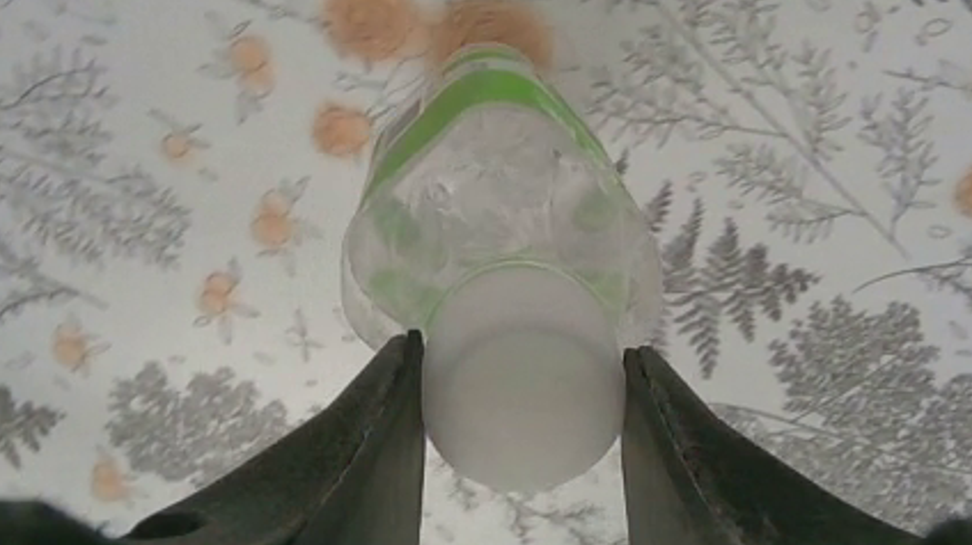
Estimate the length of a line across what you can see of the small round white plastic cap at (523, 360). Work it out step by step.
True span ~ 3.5 cm
Edge pixels: (523, 266), (523, 491)
Span in pixels = 491 - 266 = 225 px
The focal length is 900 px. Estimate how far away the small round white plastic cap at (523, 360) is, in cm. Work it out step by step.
Distance from the camera = focal length * true span / span in pixels = 900 * 3.5 / 225 = 14.0 cm
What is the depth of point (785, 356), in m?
0.329
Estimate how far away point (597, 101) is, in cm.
30.0
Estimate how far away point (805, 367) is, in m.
0.330
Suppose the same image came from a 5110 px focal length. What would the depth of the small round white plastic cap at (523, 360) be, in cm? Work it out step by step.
Distance from the camera = focal length * true span / span in pixels = 5110 * 3.5 / 225 = 79.5 cm
